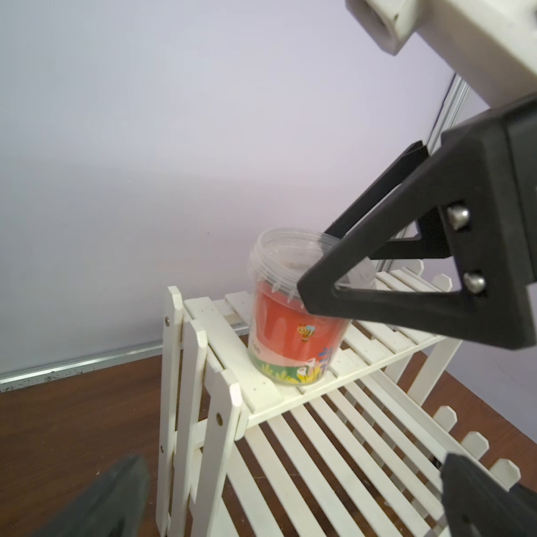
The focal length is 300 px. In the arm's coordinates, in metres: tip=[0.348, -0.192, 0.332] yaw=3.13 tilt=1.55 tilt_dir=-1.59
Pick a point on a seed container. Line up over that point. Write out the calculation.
Seed container: at (293, 321)
Where the gripper would land: below the image
Offset right in the image: about 0.003 m
Offset up in the image: about 0.065 m
Image right, in the arm's axes = (cos(yaw), sin(yaw)) = (cos(3.13), sin(3.13)) = (-1.000, 0.012)
Image up, in the arm's axes = (-sin(yaw), cos(yaw)) = (-0.012, -1.000)
Move = offset right * image right + offset up * image up = 0.003 * (-1.000, 0.012) + 0.065 * (-0.012, -1.000) = (-0.004, -0.065) m
Goal = tip + move = (0.348, -0.192) + (-0.004, -0.065) = (0.344, -0.257) m
Length of the move = sqrt((-0.004)^2 + (-0.065)^2) = 0.065 m
Lined up already (within 0.02 m)? 0.065 >= 0.02, so no
